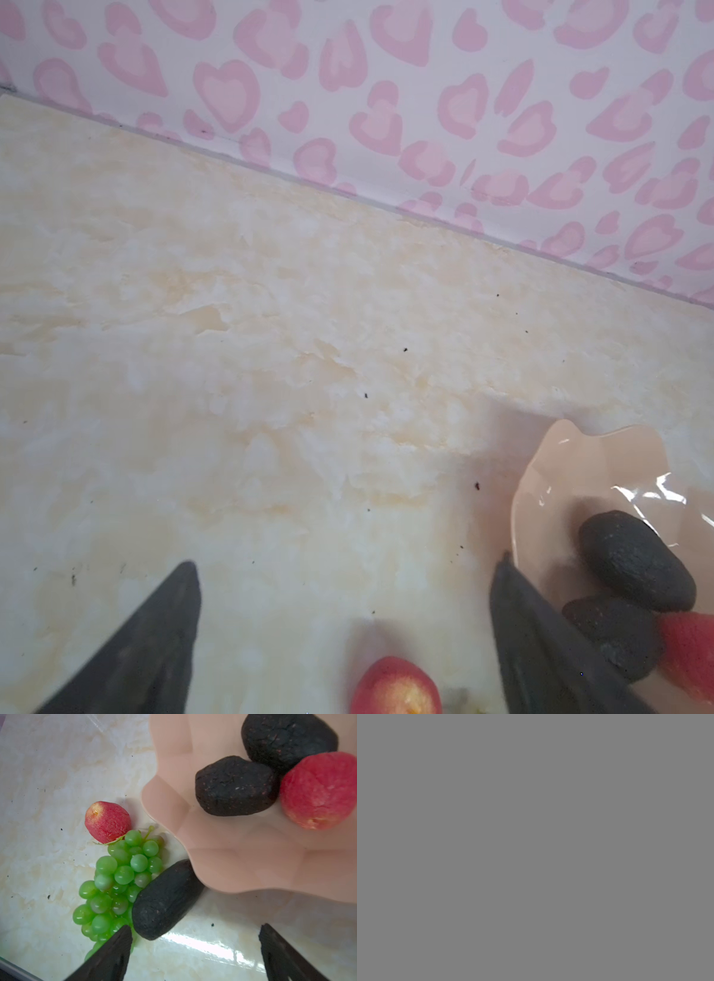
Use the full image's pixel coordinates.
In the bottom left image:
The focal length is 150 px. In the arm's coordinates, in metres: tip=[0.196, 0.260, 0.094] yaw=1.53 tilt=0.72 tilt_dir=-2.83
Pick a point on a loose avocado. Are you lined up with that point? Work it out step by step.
Loose avocado: at (167, 898)
Going straight down, the gripper lands at: (213, 907)
Error right in the picture: about -0.037 m
Error up in the picture: about 0.015 m
Picture right, in the arm's axes = (cos(yaw), sin(yaw)) = (cos(1.53), sin(1.53)) = (0.041, 0.999)
Picture up, in the arm's axes = (-sin(yaw), cos(yaw)) = (-0.999, 0.041)
Move = error right * picture right + error up * picture up = -0.037 * (0.041, 0.999) + 0.015 * (-0.999, 0.041) = (-0.017, -0.036) m
Target = tip + move = (0.196, 0.260) + (-0.017, -0.036) = (0.179, 0.224) m
Distance to move = sqrt((-0.017)^2 + (-0.036)^2) = 0.040 m
Lined up (within 0.02 m)? 0.040 >= 0.02, so no
